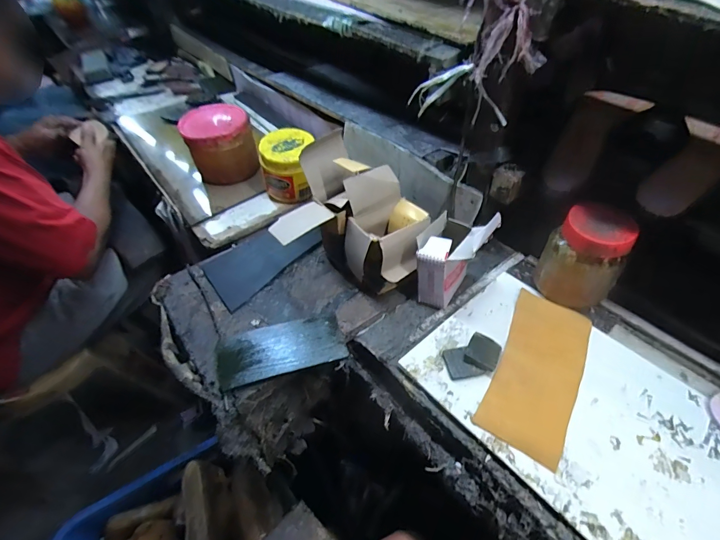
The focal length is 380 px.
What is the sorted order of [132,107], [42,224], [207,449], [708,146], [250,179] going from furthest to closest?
[132,107]
[207,449]
[250,179]
[42,224]
[708,146]

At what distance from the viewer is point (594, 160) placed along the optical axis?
43.7 cm

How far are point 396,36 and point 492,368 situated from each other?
0.396 m

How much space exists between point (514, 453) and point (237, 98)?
3.120 feet

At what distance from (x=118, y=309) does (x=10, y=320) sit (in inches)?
6.81

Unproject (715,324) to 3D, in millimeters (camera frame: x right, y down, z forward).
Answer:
(405, 62, 435)

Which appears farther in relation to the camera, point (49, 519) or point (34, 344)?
point (49, 519)

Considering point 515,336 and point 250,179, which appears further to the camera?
point 250,179

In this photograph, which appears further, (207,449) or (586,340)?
(207,449)

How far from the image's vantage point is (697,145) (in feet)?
1.353

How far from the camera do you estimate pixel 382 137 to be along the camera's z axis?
1.858 feet

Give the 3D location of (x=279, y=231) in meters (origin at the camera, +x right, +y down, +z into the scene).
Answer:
(-0.099, -0.047, 0.469)

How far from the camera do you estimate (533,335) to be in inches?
17.24

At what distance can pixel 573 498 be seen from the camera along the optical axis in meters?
0.332

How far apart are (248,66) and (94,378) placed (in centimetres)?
90.3

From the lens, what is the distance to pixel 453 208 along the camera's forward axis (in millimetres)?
521

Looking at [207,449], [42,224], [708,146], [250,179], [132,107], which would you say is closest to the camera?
[708,146]

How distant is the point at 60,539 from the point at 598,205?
107.0 cm

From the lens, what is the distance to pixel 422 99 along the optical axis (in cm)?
42.1

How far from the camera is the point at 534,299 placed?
0.475 metres

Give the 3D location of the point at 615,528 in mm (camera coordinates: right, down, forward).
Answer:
(211, 214, 316)

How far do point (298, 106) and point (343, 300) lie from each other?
1.548ft

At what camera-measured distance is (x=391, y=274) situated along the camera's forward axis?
46.8 centimetres
